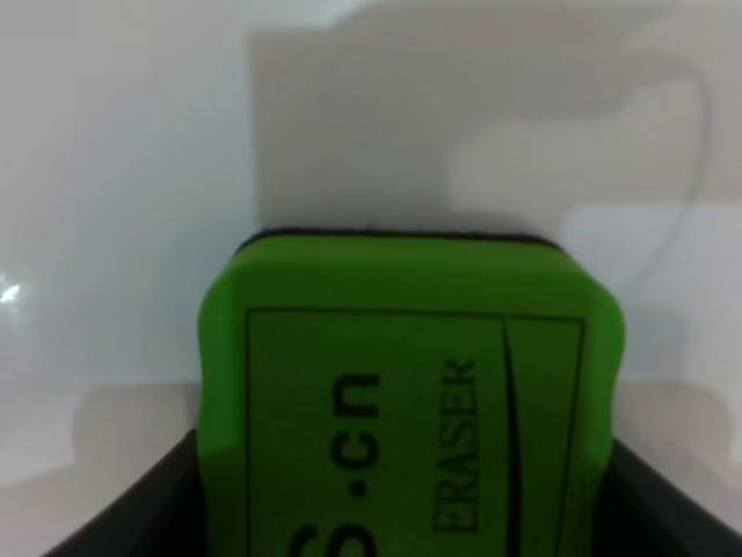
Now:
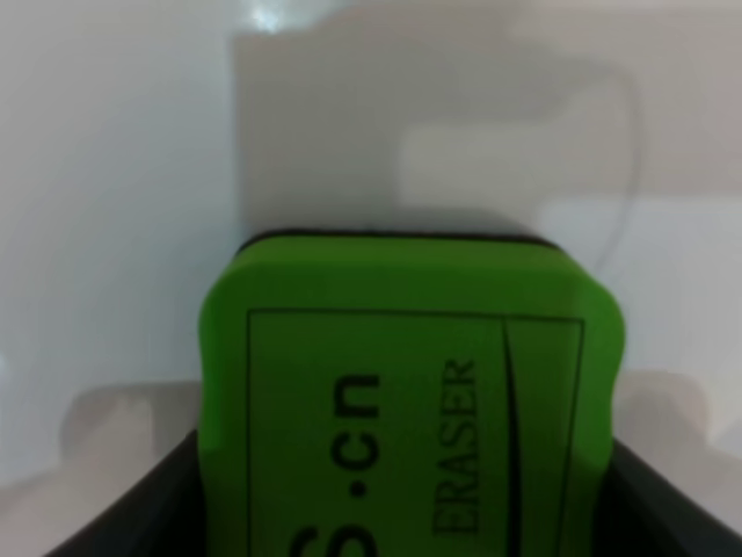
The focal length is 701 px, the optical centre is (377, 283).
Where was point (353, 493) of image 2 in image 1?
moved
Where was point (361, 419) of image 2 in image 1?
moved
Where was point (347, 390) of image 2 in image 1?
moved
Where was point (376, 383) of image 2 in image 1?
moved
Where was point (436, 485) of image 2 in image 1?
moved
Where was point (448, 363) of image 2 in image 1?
moved
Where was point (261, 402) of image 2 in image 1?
moved
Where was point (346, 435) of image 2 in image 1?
moved
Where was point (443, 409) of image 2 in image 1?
moved
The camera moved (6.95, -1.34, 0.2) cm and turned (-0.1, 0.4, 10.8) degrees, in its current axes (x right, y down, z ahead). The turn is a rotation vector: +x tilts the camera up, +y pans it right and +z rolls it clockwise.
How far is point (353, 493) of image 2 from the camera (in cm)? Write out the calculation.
Match in image 1: it moved, so can't triangulate
Depth ≈ 9.3 cm
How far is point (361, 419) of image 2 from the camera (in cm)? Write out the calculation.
Match in image 1: it moved, so can't triangulate
Depth ≈ 9.1 cm
